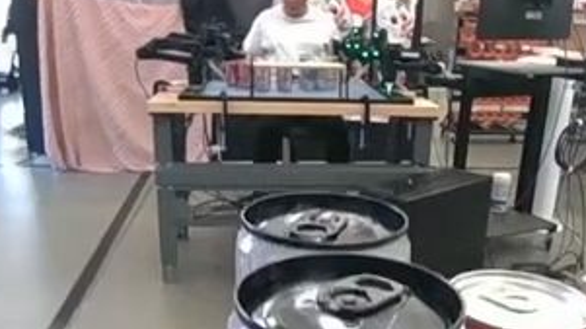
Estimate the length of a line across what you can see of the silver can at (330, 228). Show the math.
True size: about 5.5 cm
Edge pixels: (237, 240), (405, 219)
Size in pixels = sqrt((405 - 237)^2 + (240 - 219)^2) = 169 px
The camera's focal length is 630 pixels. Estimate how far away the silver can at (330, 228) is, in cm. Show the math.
Distance from the camera = focal length * true size / size in pixels = 630 * 5.5 / 169 = 20.5 cm
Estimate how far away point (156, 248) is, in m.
3.243
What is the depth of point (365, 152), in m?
2.930
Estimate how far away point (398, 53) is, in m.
2.975
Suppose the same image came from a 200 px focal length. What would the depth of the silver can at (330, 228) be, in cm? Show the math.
Distance from the camera = focal length * true size / size in pixels = 200 * 5.5 / 169 = 6.5 cm
